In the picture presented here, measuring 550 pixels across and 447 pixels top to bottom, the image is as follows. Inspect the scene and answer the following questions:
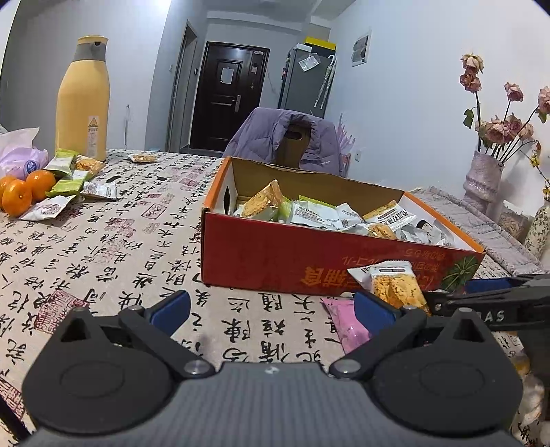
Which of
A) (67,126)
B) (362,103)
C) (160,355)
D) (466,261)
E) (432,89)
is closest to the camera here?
(160,355)

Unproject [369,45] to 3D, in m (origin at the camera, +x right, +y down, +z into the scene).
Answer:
(0.853, -1.624, 1.723)

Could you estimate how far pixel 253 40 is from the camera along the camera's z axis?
3.696m

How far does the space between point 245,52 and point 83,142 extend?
4539 mm

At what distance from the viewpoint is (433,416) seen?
0.035 meters

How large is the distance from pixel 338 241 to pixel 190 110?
4.721 meters

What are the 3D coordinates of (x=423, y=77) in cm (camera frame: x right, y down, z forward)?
(86.5, -87.3, 110.2)

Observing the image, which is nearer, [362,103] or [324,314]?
[324,314]

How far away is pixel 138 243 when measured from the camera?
9.85 inches

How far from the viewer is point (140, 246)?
0.814 ft

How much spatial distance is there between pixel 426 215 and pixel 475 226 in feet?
1.358

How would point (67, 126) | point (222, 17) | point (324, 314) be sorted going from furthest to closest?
point (222, 17) → point (67, 126) → point (324, 314)

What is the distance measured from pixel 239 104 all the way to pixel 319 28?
201.6cm

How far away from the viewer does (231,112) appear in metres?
4.308

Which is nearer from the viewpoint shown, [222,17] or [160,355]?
[160,355]

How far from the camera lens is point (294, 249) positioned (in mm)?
204

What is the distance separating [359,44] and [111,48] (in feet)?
8.441

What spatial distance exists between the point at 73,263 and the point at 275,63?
4860 millimetres

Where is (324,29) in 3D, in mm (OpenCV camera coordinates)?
(753, -2920, 2858)

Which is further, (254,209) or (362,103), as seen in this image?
(362,103)

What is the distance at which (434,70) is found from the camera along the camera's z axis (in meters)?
0.999

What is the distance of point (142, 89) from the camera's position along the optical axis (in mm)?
2131

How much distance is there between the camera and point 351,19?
6.845 feet
